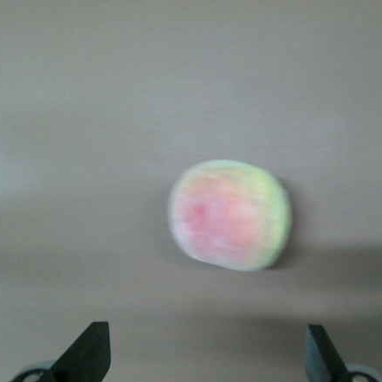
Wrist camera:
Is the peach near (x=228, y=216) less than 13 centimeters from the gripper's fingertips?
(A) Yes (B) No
(A)
